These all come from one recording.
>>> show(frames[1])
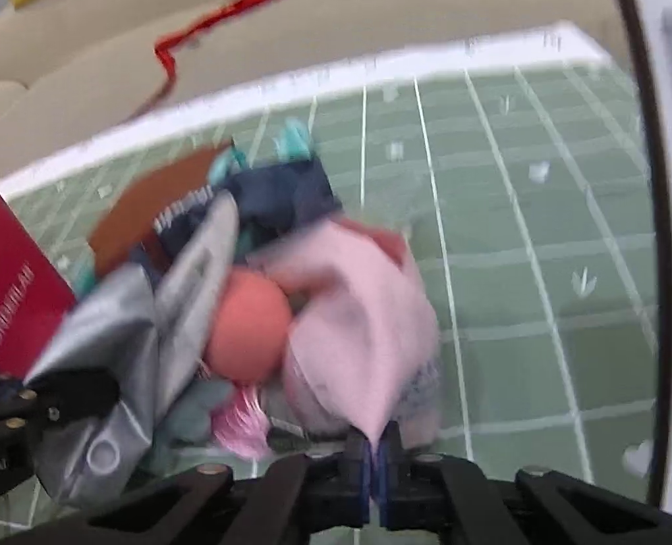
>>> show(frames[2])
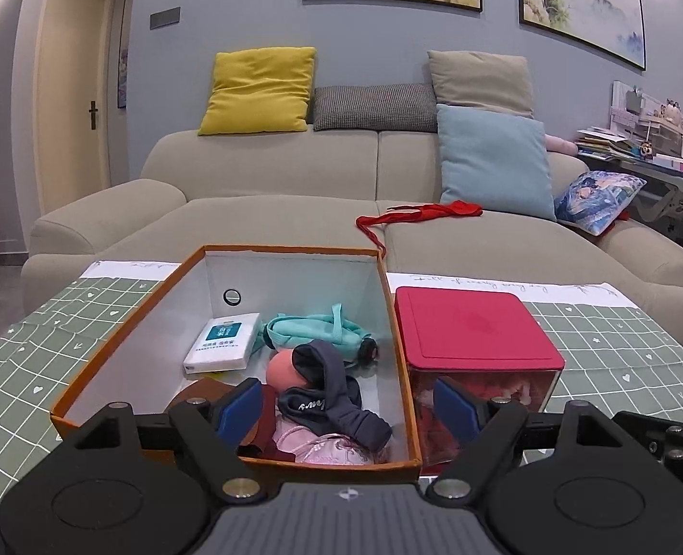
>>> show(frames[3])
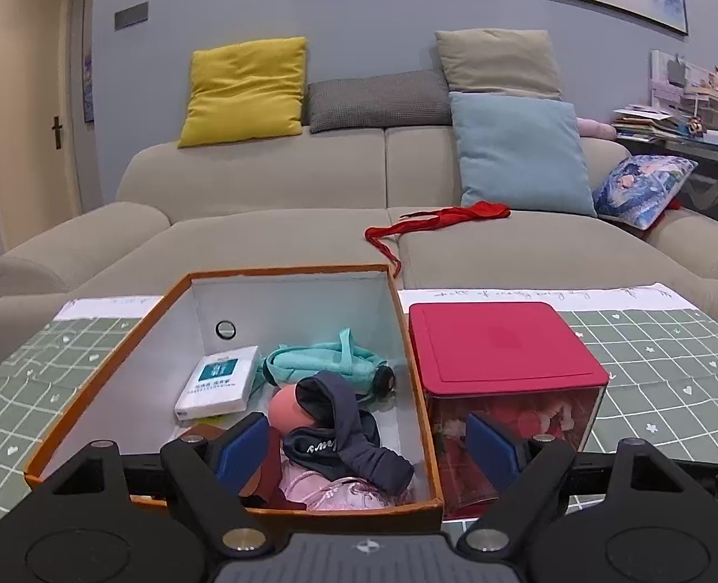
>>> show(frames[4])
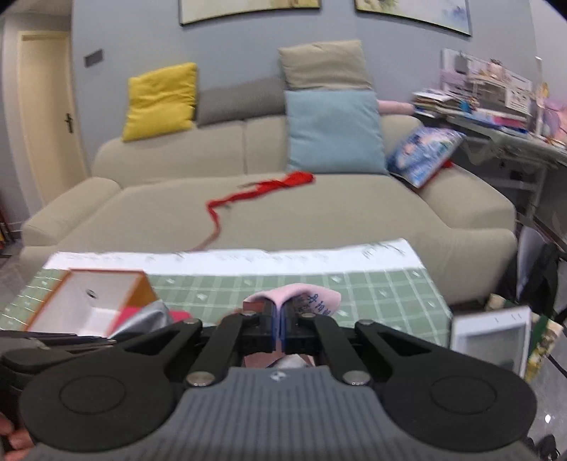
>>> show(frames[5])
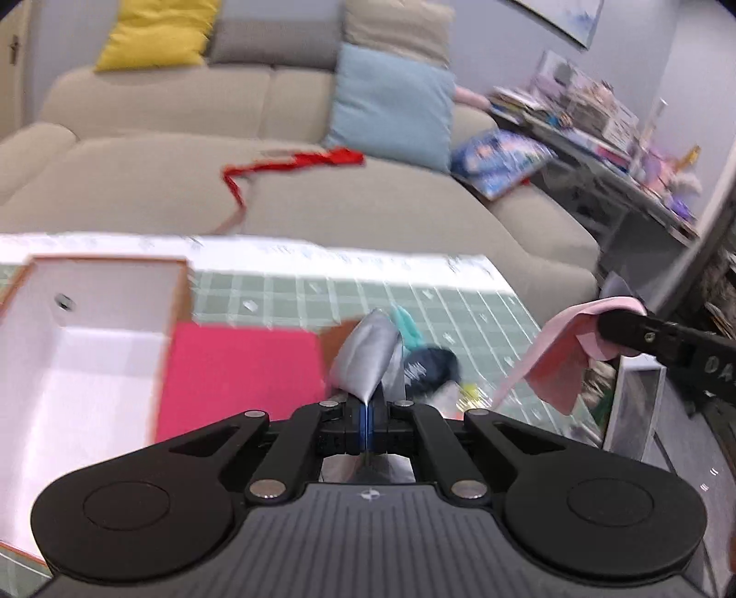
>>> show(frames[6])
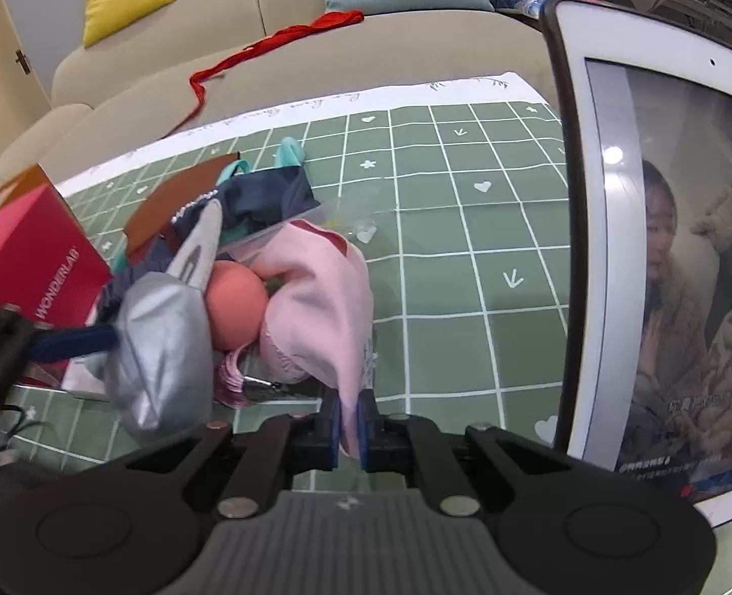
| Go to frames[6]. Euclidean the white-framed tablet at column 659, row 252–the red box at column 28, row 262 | 33 cm |
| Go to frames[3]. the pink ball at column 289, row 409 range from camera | 30 cm |
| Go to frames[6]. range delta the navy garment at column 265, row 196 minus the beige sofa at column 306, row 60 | -32 cm |
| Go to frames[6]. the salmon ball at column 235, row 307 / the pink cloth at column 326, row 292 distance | 6 cm |
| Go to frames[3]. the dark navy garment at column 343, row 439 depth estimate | 28 cm |
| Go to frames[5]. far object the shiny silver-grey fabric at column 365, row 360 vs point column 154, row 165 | Point column 154, row 165 |
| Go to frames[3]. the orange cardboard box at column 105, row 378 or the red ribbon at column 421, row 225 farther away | The red ribbon |
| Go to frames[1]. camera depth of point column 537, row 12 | 51 cm |
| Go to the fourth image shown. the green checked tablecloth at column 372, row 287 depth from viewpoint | 51 cm |
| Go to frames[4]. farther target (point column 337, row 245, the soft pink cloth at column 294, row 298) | Point column 337, row 245 |
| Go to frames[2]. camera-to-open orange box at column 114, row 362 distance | 22 cm |
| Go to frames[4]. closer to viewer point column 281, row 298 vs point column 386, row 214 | Point column 281, row 298 |
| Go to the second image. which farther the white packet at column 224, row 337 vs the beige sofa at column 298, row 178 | The beige sofa |
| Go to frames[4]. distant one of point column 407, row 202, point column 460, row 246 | Point column 407, row 202 |
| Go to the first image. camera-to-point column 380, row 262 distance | 17 cm |
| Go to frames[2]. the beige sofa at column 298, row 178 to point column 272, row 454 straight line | 112 cm |
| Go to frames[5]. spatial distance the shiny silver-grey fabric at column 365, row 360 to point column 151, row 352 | 32 cm |
